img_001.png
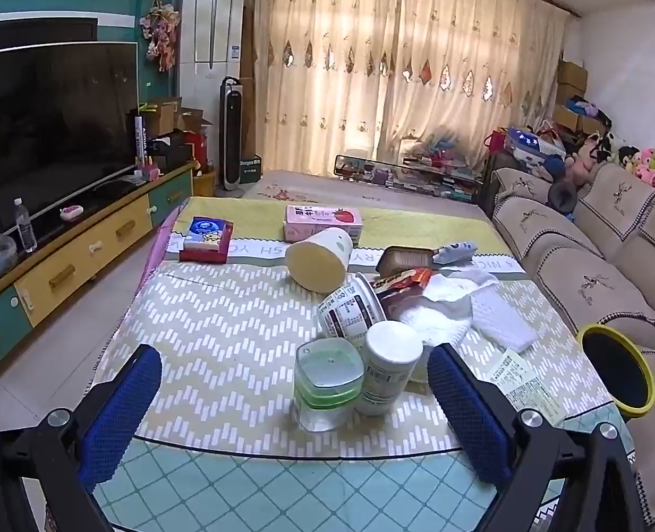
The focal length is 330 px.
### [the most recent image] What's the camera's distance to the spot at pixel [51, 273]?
Roughly 103.2cm.

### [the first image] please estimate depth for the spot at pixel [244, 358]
Close to 31.2cm.

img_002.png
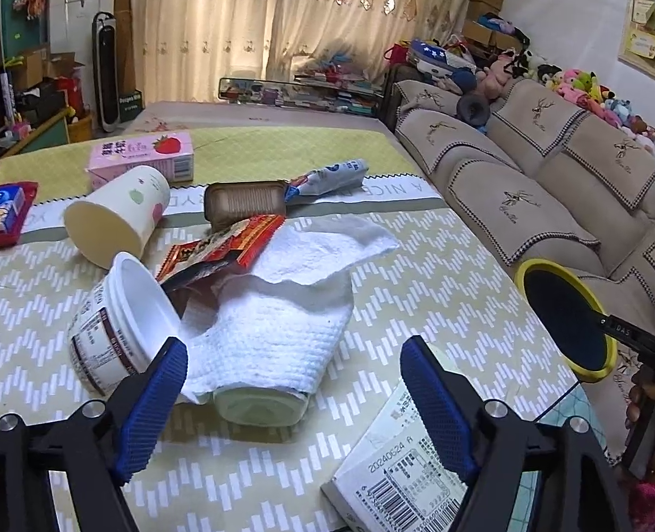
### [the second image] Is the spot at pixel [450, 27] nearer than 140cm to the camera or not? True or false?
False.

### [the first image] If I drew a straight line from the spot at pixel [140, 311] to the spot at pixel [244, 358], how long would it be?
~13.9cm

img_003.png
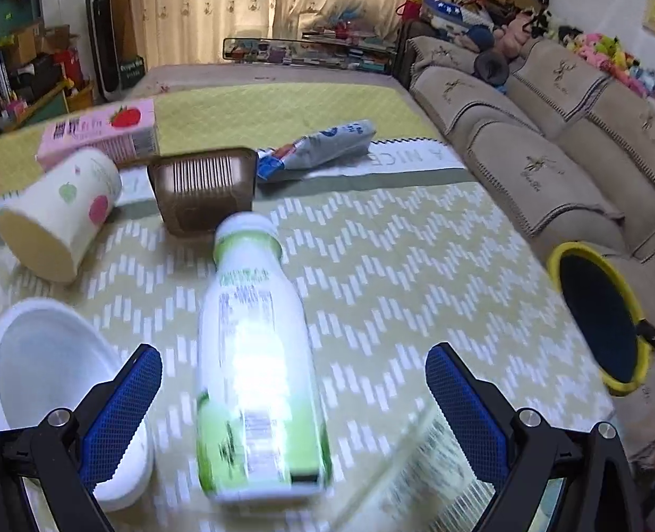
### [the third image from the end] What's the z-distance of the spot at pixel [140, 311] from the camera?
33.0cm, roughly.

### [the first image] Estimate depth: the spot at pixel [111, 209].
I'd estimate 137.1cm.

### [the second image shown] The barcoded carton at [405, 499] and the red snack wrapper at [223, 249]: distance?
It's about 17.8cm.

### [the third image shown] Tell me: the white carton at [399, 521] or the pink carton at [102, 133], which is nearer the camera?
the white carton

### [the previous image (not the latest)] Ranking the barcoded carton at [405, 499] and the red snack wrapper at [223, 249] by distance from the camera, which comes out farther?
The farther one is the red snack wrapper.

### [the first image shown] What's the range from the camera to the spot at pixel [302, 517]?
Roughly 18.8cm.

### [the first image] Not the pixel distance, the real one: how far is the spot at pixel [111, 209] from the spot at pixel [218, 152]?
About 125.7cm, straight-line.

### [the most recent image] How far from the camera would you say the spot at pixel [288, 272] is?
It's roughly 21.2cm from the lens.

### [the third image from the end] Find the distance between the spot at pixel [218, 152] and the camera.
Maybe 243.0cm.

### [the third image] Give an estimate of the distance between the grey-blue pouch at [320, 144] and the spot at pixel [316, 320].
15.8cm

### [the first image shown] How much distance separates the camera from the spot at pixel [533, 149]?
Looks like 201.0cm.

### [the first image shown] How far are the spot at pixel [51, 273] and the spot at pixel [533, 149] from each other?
Straight line: 306.7cm.

